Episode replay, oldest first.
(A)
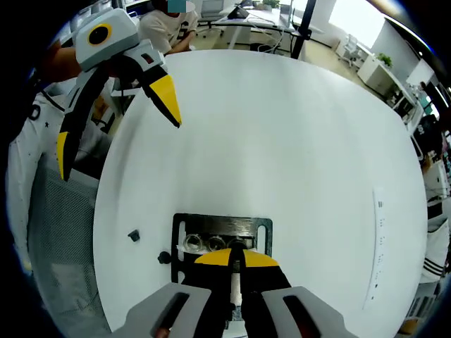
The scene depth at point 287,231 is 19.6 cm.
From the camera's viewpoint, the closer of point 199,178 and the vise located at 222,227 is the vise located at 222,227.
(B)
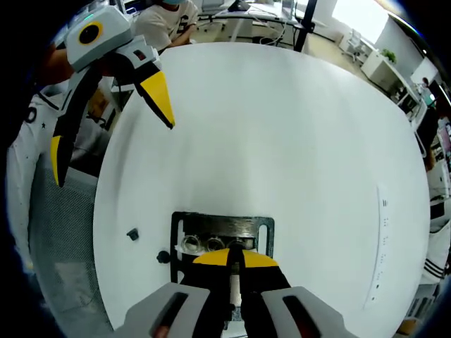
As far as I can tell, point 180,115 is 23.4 cm from the camera.
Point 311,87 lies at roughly 26.6 cm from the camera.
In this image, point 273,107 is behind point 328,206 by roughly 4.4 cm.
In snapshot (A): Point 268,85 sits 28.7 cm from the camera.
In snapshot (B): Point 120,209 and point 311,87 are 45.7 cm apart.
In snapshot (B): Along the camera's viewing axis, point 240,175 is 20.7 cm out.
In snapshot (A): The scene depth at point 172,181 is 21.2 cm.
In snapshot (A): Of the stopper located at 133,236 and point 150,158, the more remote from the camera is point 150,158.
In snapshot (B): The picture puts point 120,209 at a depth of 18.9 cm.
